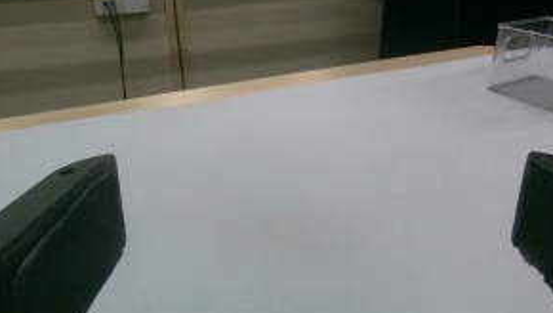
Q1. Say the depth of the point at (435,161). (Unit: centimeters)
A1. 33.3 centimeters.

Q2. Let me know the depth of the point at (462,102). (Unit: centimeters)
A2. 44.2 centimeters.

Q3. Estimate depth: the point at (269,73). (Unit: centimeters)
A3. 173.1 centimeters.

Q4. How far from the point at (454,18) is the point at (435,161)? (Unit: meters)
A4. 1.303 meters.

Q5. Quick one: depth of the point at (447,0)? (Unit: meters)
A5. 1.430 meters.

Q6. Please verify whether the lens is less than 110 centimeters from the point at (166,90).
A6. No.

